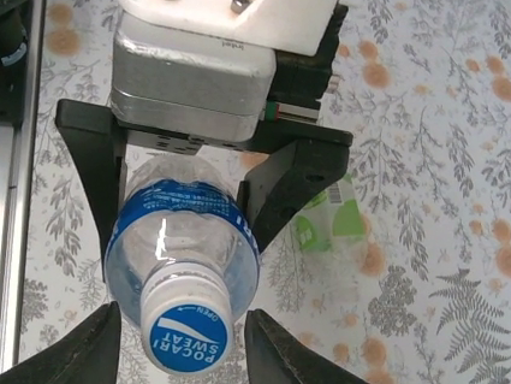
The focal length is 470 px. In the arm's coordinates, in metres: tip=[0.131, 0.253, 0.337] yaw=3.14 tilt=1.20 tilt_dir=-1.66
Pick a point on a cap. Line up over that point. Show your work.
Cap: pixel (189, 331)
Spot straight below the gripper: (182, 317)
Offset right in the image ≈ 0.002 m
Offset up in the image ≈ -0.005 m
Image right, in the arm's axes = (cos(yaw), sin(yaw)) = (cos(3.14), sin(3.14)) = (-1.000, 0.002)
Image up, in the arm's axes = (-sin(yaw), cos(yaw)) = (-0.002, -1.000)
Move = offset right × image right + offset up × image up = 0.002 × (-1.000, 0.002) + (-0.005) × (-0.002, -1.000) = (-0.002, 0.005) m
New position = tip + move = (0.131, 0.253) + (-0.002, 0.005) = (0.129, 0.258) m
Length of the move = √((-0.002)² + 0.005²) = 0.005 m
Lined up before the move (within 0.02 m)? 0.005 < 0.02, so yes
